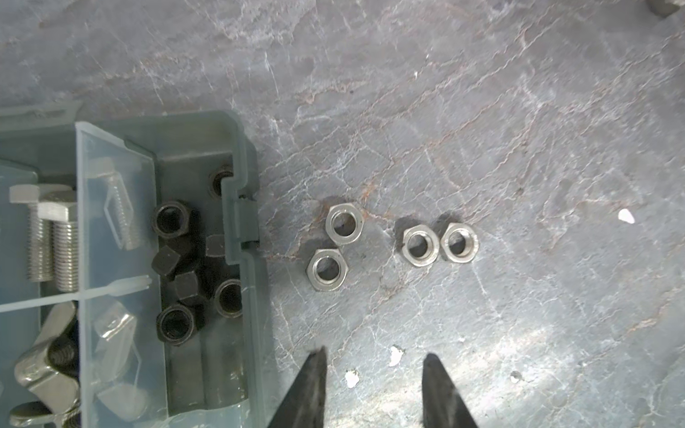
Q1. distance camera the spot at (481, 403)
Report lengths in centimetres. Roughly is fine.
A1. about 19 cm

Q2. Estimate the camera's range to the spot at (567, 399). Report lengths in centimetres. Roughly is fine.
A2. about 19 cm

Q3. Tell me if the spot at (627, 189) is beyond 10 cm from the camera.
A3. yep

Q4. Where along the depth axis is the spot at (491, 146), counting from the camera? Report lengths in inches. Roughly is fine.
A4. about 8 in

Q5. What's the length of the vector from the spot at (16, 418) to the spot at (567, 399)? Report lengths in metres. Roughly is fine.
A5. about 0.31 m

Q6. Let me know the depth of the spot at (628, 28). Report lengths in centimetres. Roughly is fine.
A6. about 21 cm

